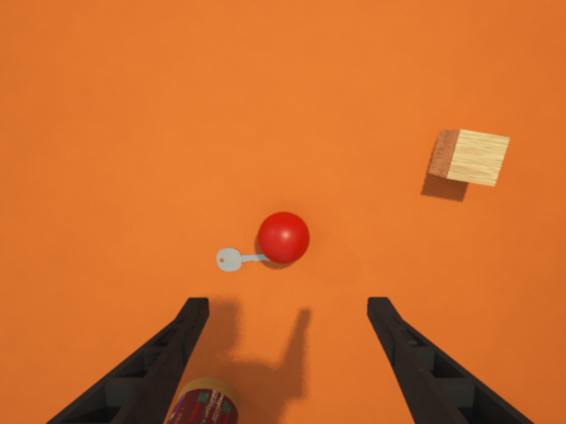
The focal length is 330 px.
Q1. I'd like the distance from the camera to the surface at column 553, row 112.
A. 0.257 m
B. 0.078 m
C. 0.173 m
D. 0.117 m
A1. A

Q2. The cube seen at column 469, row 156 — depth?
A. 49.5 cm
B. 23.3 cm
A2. B

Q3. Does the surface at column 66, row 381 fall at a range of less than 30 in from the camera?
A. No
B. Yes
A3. B

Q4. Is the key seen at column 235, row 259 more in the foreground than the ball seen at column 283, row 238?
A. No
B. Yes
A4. A

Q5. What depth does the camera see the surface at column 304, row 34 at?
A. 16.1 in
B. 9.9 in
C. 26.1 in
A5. B

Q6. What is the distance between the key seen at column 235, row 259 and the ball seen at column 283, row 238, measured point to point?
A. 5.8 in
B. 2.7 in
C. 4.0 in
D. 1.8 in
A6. B

